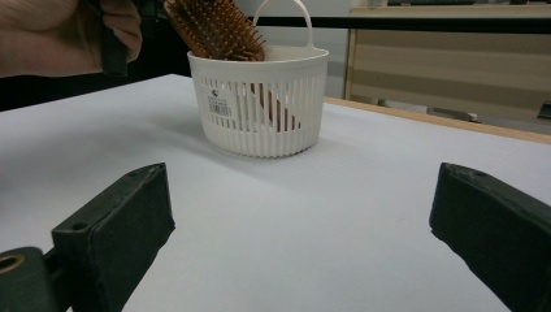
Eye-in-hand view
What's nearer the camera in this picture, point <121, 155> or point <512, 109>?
point <121, 155>
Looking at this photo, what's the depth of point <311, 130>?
~311 millimetres
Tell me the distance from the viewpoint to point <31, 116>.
~441 millimetres
